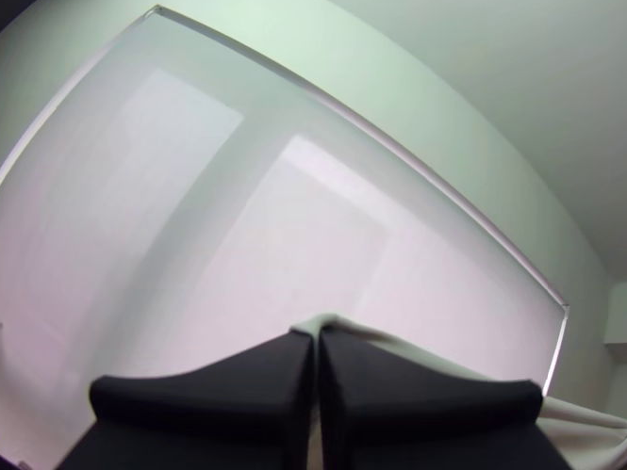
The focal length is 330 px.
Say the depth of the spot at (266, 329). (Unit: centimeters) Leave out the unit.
68.3
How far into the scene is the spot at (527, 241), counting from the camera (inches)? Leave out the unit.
37.8
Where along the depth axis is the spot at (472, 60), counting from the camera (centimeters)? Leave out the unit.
82.6
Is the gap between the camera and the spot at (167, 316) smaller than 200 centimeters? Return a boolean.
True
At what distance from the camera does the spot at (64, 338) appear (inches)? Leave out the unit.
21.3
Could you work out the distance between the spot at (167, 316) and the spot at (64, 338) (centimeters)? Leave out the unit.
26.5
